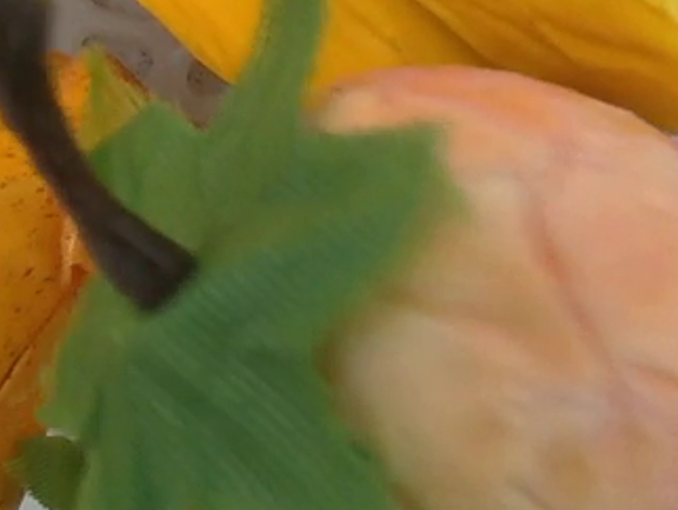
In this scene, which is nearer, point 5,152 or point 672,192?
point 672,192

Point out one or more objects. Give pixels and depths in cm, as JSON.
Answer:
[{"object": "fake fruit", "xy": [556, 395], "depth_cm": 6.7}]

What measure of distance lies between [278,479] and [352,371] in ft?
0.036

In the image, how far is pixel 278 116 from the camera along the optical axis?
0.077 meters

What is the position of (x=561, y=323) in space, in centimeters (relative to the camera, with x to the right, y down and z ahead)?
(1.9, 0.6, 6.8)

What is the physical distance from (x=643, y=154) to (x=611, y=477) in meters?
0.029

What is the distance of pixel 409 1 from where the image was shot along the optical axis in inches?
3.75

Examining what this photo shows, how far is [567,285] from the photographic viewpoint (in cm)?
6.9

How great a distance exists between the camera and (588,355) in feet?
0.222

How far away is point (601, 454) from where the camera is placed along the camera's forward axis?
0.218 feet

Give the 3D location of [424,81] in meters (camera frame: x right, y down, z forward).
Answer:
(0.008, -0.016, 0.077)

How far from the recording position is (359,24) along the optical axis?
0.314 ft

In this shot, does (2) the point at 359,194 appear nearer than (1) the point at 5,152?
Yes

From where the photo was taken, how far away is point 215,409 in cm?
7.1

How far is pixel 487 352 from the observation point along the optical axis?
6.8cm

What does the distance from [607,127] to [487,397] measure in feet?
0.092

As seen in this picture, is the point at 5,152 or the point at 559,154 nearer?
the point at 559,154
